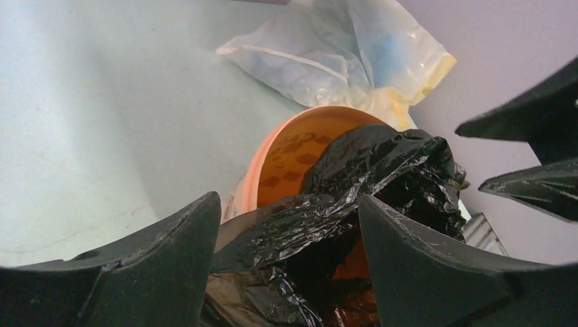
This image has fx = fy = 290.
Question: How far back from the lens is the point at (539, 15)? Round it.
Answer: 0.58 m.

Question: Does the point at (283, 171) appear deeper in the image than the point at (438, 92)? Reply YES or NO.
Answer: NO.

Question: What's the camera's distance to the point at (513, 105)? Round it.
Answer: 0.25 m.

